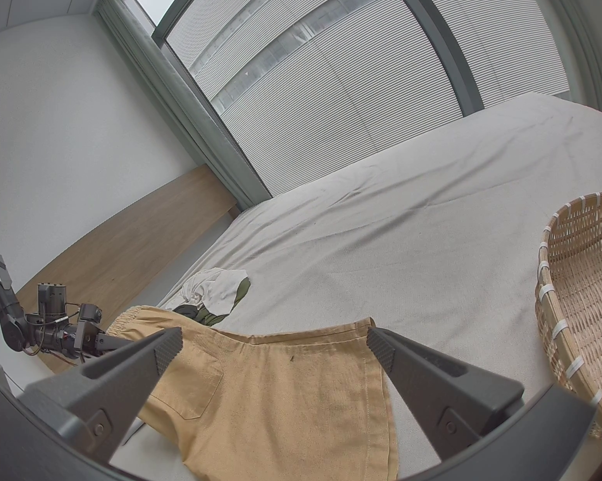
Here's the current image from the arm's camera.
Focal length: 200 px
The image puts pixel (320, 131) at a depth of 1.091 m.
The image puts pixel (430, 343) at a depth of 0.206 m.
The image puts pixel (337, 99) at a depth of 0.962 m.
